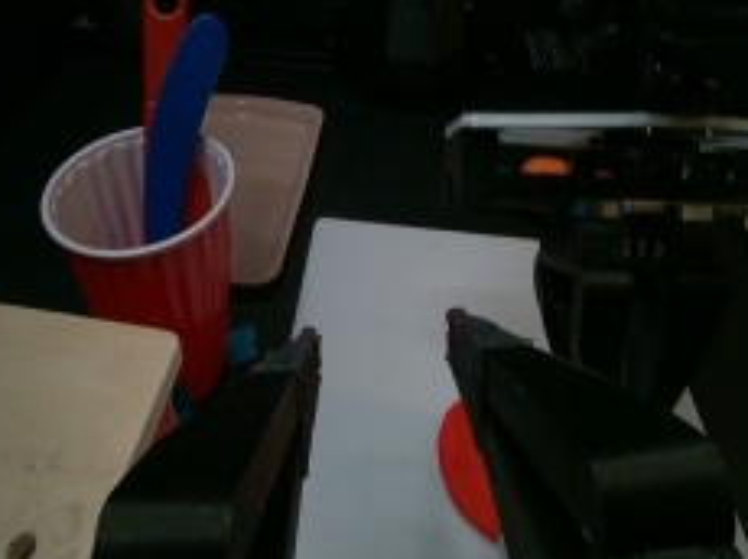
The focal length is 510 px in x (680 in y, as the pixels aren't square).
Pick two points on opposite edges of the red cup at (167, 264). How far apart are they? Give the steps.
Physical size ≈ 7.8 cm
Edges: (74, 262), (230, 266)
Apparent size = √((230 − 74)² + (266 − 262)²) = 156 px
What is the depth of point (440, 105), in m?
0.552
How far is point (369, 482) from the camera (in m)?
0.287
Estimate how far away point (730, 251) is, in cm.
42.5
